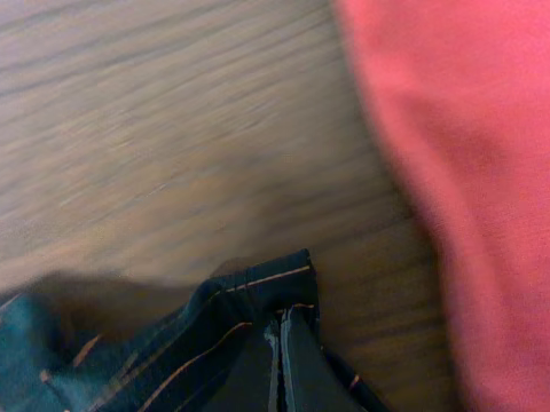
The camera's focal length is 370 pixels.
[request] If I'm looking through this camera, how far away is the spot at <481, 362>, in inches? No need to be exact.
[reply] It's about 3 in away.
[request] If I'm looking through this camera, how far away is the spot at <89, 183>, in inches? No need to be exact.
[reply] It's about 5 in away.
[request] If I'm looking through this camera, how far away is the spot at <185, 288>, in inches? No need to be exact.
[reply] It's about 4 in away.
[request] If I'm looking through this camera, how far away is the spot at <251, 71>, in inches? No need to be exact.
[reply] It's about 4 in away.
